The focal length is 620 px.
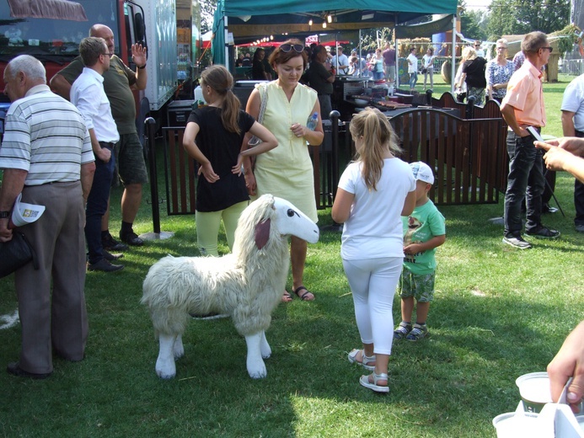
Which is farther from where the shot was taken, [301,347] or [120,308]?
[120,308]

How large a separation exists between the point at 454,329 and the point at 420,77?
40545 mm

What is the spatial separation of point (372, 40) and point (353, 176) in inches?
2114

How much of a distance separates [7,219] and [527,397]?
2936 mm

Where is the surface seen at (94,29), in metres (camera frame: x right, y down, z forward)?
(-1.97, -1.90, 6.17)

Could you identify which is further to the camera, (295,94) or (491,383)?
(295,94)

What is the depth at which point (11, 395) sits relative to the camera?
3.61 meters

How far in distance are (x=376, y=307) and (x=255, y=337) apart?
29.8 inches

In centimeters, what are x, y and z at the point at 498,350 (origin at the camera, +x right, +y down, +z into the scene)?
(139, 89, 415)

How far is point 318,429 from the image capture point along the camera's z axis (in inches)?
129

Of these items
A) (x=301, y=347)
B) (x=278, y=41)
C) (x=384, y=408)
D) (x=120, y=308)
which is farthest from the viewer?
(x=278, y=41)

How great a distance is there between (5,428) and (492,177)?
603cm

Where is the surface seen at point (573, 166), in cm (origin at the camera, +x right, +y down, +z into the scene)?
(110, -21, 240)

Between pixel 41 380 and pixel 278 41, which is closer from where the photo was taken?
pixel 41 380

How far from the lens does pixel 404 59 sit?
25.2 metres

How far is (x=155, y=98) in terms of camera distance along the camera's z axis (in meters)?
11.4

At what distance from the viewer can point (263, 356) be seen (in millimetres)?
4066

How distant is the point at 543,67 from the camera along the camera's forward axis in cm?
644

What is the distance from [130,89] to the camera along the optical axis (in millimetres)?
6582

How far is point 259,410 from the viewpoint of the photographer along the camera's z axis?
11.3 ft

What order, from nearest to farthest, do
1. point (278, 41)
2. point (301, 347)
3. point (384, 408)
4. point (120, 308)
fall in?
point (384, 408) < point (301, 347) < point (120, 308) < point (278, 41)

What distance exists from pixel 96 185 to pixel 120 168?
0.80m

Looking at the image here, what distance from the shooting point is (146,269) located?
593cm
